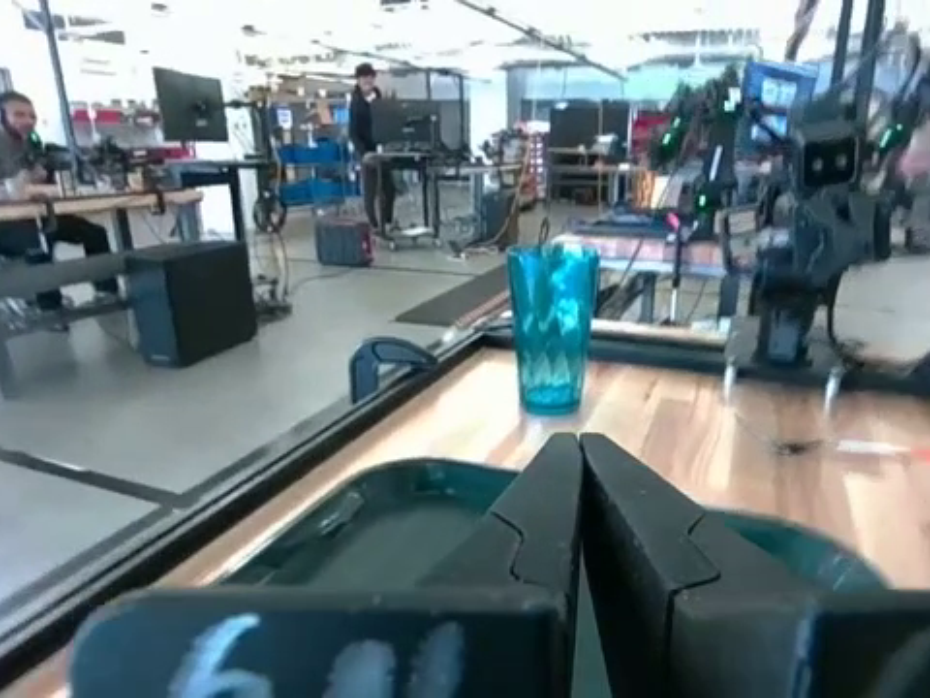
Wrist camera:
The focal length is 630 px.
- open gripper how much for the cup seen at x=555, y=270? In m, please.
- 0.073 m.
- Report the longest visible dimension of the cup seen at x=555, y=270. In m, please.
- 0.163 m.
- what depth is the cup seen at x=555, y=270 at
In m, please.
- 0.569 m.
